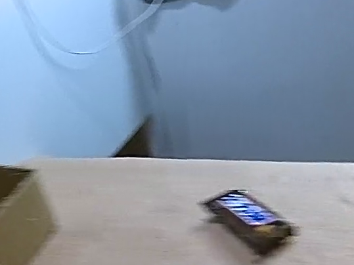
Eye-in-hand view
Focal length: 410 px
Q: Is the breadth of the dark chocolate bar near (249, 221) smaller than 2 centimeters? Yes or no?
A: no
